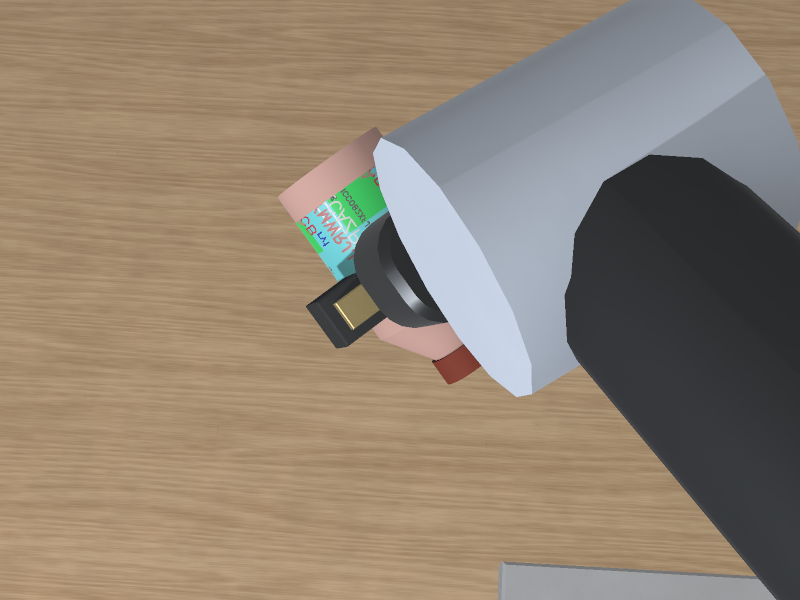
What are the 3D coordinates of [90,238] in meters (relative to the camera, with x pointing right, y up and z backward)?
(-0.399, 0.079, -1.657)

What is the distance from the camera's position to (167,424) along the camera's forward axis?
5.189 feet

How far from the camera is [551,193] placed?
34.3cm

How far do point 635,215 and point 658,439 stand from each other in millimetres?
58

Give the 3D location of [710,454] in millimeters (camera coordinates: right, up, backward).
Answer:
(74, -37, -305)

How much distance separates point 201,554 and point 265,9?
0.74 meters

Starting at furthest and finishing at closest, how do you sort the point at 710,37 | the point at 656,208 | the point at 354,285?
the point at 354,285, the point at 710,37, the point at 656,208

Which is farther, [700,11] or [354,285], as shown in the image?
[354,285]

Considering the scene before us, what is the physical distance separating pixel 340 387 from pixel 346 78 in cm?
42.9

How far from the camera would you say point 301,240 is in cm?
166.0

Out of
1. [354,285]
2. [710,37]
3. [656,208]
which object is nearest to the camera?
[656,208]

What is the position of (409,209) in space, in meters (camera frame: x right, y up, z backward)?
(0.003, 0.027, -0.388)

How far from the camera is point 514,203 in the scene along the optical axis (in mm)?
342

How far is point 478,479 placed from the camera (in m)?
1.57

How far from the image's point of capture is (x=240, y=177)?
5.533 feet

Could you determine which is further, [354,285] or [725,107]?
[354,285]

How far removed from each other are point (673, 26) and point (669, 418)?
0.12 m

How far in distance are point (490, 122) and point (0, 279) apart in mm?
1389

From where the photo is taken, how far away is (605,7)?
5.822 feet

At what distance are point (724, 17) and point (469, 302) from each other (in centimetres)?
150.7

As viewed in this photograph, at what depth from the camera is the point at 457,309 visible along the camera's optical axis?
40.0 cm

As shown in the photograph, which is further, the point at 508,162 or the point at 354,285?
the point at 354,285

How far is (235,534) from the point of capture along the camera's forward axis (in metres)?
1.54
